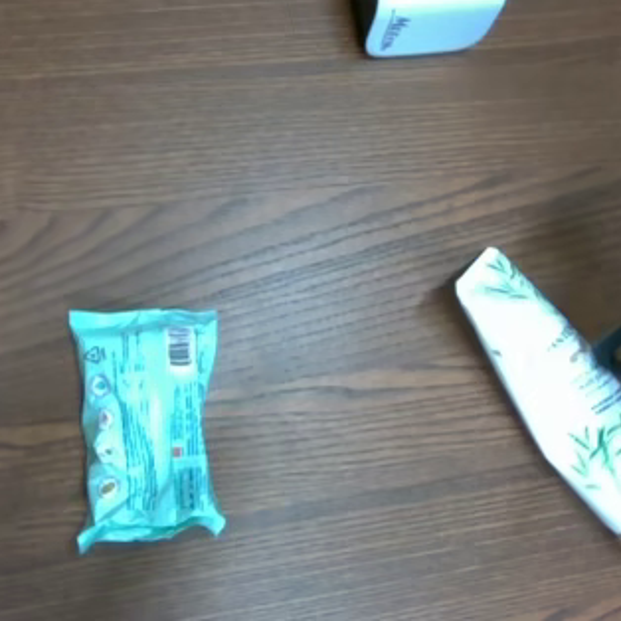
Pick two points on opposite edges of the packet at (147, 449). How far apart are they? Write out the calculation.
True size ≈ 12.7 cm
Opposite edges: (143, 310), (151, 540)
Size in pixels = √((151 − 143)² + (540 − 310)²) = 230 px
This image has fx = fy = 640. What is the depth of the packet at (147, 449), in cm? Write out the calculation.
Distance from the camera = focal length × true size ÷ size in pixels = 640 × 12.7 ÷ 230 = 35.3 cm
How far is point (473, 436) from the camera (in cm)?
41.1
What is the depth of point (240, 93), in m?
0.426
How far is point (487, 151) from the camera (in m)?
0.450
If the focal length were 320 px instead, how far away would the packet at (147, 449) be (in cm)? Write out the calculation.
Distance from the camera = focal length × true size ÷ size in pixels = 320 × 12.7 ÷ 230 = 17.7 cm
